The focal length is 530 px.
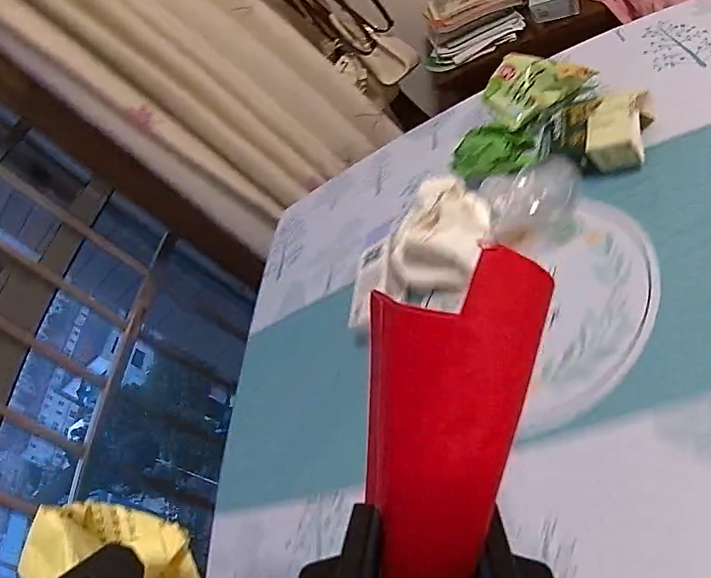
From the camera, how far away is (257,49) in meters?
0.894

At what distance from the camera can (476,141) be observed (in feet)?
1.523

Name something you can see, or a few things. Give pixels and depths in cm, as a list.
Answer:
- folded red paper [452,426]: 9.1 cm

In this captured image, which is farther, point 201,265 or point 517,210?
point 201,265

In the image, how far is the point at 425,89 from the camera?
55.77 inches

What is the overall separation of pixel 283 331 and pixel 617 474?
1.338 feet

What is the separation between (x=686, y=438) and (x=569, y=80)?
365 mm

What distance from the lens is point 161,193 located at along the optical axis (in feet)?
2.972

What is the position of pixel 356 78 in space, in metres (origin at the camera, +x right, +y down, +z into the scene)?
(-0.008, -0.479, 1.116)

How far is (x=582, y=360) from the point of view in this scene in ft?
1.012

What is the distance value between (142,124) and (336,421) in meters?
0.601

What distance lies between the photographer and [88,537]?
0.496 ft

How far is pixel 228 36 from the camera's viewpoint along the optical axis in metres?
0.853

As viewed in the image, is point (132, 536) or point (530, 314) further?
point (132, 536)

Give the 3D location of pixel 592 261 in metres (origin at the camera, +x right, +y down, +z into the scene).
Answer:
(0.168, -0.024, 0.349)

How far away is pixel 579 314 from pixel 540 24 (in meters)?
0.969

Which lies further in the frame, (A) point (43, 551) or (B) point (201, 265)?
(B) point (201, 265)

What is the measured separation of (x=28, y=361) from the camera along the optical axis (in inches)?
26.64
